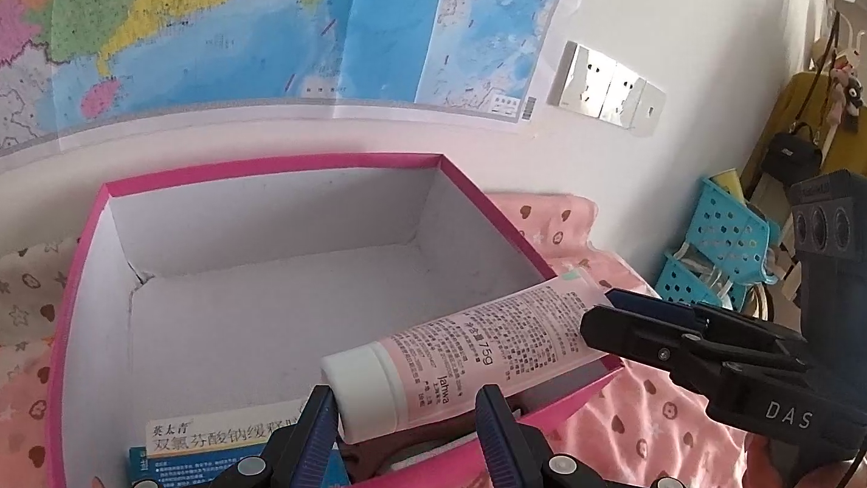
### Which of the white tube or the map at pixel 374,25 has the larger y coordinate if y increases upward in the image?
the map

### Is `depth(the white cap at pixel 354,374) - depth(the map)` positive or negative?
negative

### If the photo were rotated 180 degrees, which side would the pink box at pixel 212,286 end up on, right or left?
right

